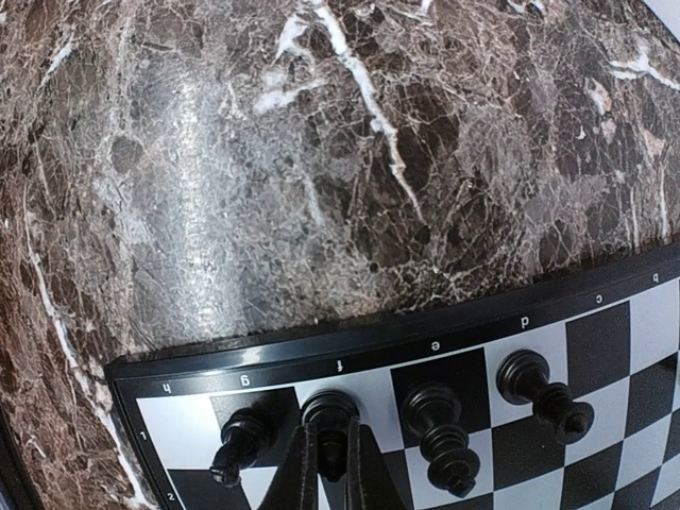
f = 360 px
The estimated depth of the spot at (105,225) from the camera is 13.3 cm.
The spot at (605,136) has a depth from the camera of 11.6 cm.
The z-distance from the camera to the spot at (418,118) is 12.2 cm.
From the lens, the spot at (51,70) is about 13.1 cm away.
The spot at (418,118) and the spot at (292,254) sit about 6.6 cm from each other.
